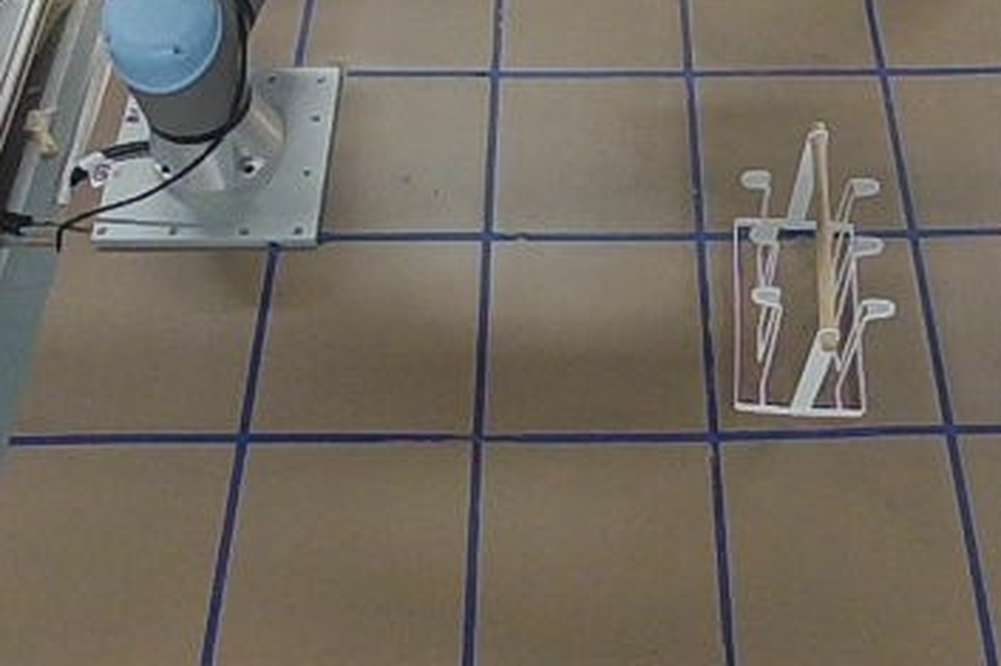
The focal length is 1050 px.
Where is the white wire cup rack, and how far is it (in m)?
(795, 273), 1.146 m
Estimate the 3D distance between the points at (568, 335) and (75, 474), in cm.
51.5
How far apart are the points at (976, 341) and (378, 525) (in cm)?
64.7
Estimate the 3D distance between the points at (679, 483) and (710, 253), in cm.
27.0
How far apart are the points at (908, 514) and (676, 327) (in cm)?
30.0
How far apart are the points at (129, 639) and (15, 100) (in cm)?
156.9
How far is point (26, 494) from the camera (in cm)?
103.5
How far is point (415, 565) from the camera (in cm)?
100.2
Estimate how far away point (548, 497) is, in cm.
103.1
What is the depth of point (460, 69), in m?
1.30
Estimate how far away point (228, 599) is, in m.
0.98
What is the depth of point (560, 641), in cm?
96.3
